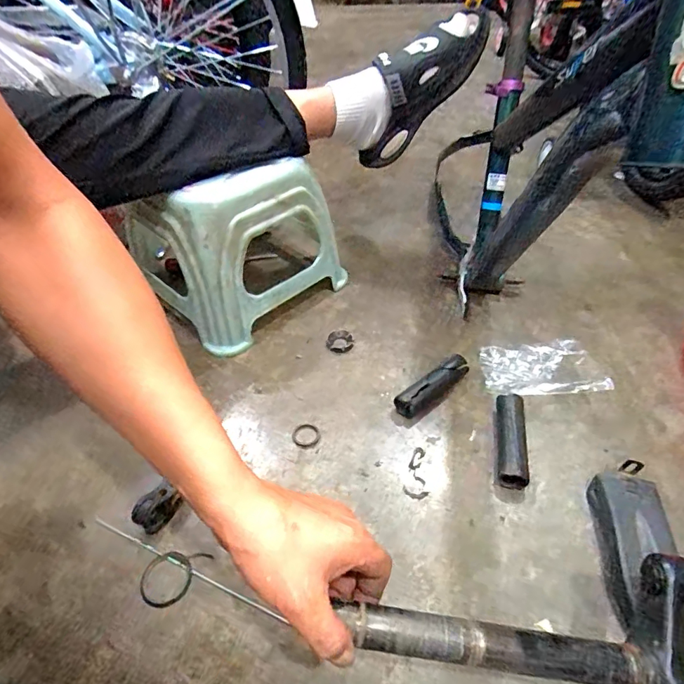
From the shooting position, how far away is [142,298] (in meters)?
0.32

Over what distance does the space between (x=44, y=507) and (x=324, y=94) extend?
65.1 cm

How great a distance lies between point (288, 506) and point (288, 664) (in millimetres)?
207

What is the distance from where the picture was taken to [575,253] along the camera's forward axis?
2.823 feet

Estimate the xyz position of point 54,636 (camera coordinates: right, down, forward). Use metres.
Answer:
(-0.267, 0.274, 0.422)

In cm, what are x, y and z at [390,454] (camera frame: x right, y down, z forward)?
(5.8, 13.6, 55.0)

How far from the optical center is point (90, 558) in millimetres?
471

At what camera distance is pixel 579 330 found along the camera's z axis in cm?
70.5

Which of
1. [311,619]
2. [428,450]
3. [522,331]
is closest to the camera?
[311,619]

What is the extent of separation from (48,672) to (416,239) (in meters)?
0.81

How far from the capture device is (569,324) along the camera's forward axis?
0.71 metres

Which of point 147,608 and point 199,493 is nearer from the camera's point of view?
point 199,493

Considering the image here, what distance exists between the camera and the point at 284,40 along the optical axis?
0.75 metres

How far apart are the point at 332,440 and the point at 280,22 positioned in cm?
65.9

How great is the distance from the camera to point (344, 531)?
0.31m

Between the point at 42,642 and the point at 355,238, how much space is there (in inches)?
29.41

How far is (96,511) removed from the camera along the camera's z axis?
50.3 cm

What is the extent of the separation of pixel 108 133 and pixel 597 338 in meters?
0.72

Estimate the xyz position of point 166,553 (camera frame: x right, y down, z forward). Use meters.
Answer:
(-0.182, 0.219, 0.472)

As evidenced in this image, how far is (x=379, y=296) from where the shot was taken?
0.76 meters

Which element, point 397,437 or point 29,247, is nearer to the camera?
point 29,247

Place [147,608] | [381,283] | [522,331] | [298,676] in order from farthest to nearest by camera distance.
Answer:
[381,283] → [522,331] → [147,608] → [298,676]

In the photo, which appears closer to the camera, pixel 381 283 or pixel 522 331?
pixel 522 331
